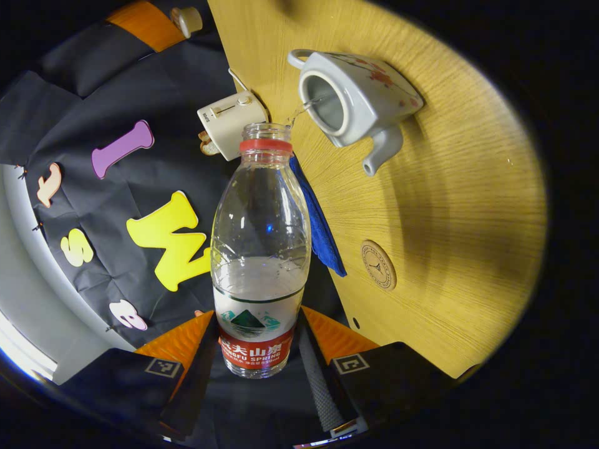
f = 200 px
### Say which is more distant from the camera: the toaster at (230, 118) or pixel (227, 79).
pixel (227, 79)

### which is nearer, pixel (309, 105) or the open teapot at (354, 93)
the open teapot at (354, 93)

### Which of these two is further from the camera: pixel (165, 252), pixel (257, 157)?
pixel (165, 252)

### 5.6 inches: is pixel (289, 105) farther than that from the camera? (yes/no)
yes

### Okay, how far behind pixel (314, 347) does pixel (148, 224) sit? Round it. Spell it out.
seventeen inches

### Please give distance of the open teapot at (354, 93) from the toaster at (230, 118). Round it. Spell it out.
fourteen inches

